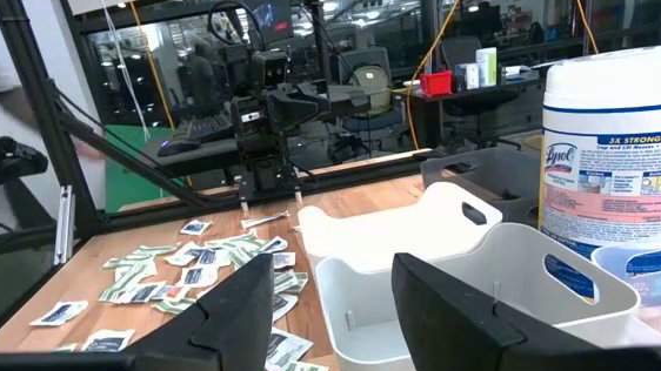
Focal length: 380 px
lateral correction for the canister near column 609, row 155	right
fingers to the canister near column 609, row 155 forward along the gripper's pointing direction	18.3 cm
